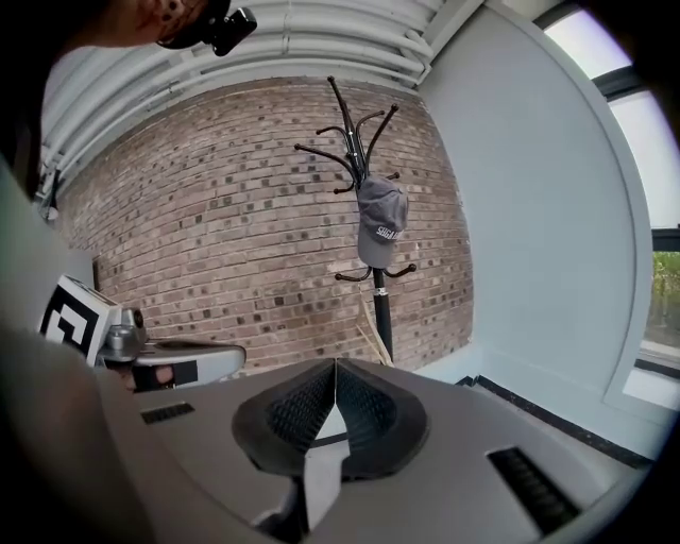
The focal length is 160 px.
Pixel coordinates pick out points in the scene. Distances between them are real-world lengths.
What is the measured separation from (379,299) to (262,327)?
55.8cm

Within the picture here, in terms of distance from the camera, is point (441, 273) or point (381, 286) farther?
point (441, 273)

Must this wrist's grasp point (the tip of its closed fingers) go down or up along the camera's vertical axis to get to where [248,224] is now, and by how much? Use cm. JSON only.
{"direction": "up", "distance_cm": 30.7}

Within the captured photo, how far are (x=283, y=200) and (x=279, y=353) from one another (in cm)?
74.9

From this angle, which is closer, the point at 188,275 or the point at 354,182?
the point at 354,182

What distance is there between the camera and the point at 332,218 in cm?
76.4

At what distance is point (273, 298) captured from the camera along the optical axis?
72.2cm

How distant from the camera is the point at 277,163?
693 millimetres

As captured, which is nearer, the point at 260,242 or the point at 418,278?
the point at 260,242

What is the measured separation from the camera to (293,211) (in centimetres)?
72.4

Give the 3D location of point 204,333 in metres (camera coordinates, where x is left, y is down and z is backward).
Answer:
(0.660, 0.271, -0.649)

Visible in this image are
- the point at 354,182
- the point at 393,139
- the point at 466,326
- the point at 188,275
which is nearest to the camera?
the point at 354,182

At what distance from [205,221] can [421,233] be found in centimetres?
116.3

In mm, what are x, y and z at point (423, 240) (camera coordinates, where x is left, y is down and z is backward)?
(-514, -227, -880)

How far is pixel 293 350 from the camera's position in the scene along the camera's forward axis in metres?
0.751

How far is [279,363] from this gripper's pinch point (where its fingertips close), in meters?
0.788

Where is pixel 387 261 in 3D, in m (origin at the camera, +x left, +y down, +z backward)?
(-0.157, -0.053, -0.489)

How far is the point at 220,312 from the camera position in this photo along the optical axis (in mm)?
667

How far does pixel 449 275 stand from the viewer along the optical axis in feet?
3.074

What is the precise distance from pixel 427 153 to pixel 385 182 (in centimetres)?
94.5

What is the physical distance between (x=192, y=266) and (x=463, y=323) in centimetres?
172.2

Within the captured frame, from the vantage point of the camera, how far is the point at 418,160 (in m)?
0.861

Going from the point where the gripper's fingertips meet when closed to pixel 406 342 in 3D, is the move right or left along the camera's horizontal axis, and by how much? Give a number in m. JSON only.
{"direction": "right", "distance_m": 0.422}

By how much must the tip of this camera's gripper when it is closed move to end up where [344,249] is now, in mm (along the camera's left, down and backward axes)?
(-45, -199, -677)

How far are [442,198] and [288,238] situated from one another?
40.16 inches

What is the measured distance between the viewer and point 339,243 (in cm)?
77.7

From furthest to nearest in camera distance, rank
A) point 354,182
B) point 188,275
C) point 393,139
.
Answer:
1. point 393,139
2. point 188,275
3. point 354,182
